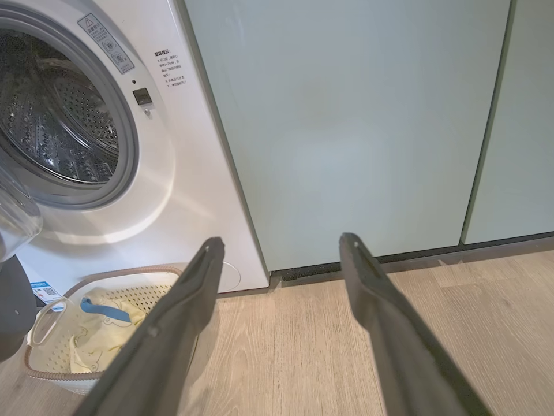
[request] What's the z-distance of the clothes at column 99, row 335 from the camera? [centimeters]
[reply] 58.1 centimeters
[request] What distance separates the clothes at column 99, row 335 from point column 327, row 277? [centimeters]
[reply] 51.4 centimeters
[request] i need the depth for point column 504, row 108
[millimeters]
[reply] 427 millimeters
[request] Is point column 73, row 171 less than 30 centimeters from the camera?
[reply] No
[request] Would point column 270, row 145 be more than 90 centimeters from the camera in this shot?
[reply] No
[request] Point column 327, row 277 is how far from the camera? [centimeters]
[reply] 69.4 centimeters
